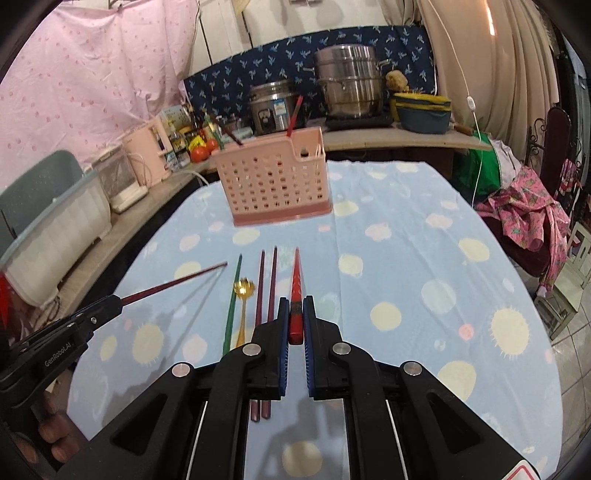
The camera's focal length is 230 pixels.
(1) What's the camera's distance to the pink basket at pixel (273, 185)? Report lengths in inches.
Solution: 14.5in.
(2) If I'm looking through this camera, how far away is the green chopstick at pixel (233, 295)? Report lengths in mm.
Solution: 288mm.
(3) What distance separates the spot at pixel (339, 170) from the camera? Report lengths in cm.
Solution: 54.7cm.
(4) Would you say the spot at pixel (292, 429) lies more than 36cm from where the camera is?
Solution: No.
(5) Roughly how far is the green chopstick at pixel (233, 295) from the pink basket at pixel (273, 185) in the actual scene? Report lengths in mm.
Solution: 191mm.
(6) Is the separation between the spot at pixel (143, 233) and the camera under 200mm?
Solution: No.
